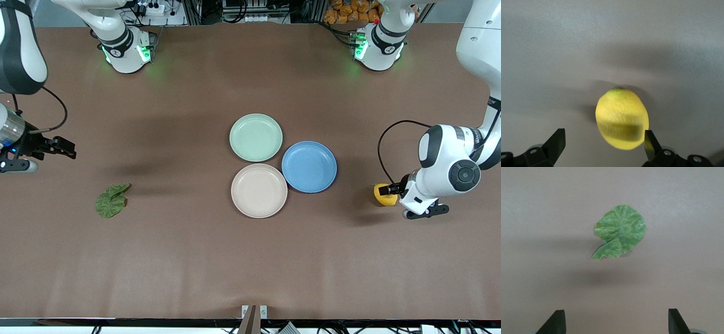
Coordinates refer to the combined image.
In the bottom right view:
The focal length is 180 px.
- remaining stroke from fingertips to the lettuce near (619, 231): 25.2 cm.
